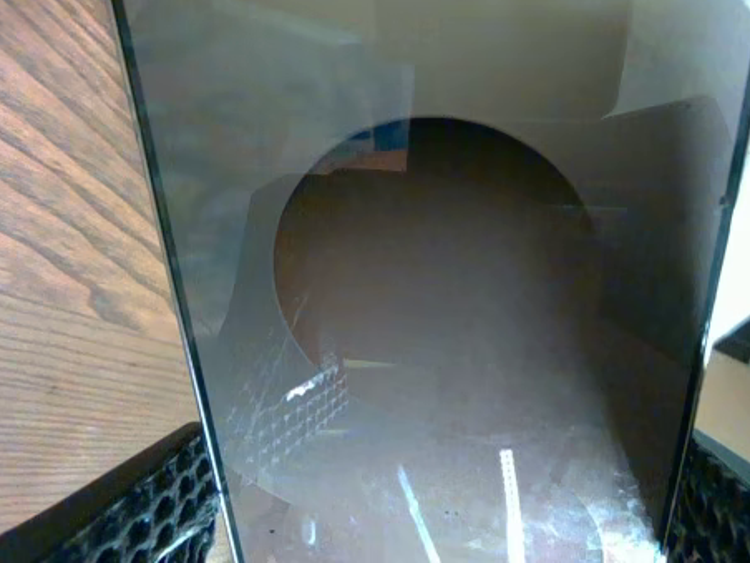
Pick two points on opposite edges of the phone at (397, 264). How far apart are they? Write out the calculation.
True span ≈ 8.1 cm
Edge pixels: (168, 264), (719, 264)
Span in the image = 719 − 168 = 551 px
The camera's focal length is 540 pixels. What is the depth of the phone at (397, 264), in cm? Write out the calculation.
Depth = focal length × true span / span in the image = 540 × 8.1 / 551 = 7.9 cm
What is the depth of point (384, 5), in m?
0.067
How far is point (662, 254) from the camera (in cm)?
7.7
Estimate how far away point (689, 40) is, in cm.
6.7
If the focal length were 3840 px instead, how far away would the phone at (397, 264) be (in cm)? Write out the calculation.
Depth = focal length × true span / span in the image = 3840 × 8.1 / 551 = 56.5 cm
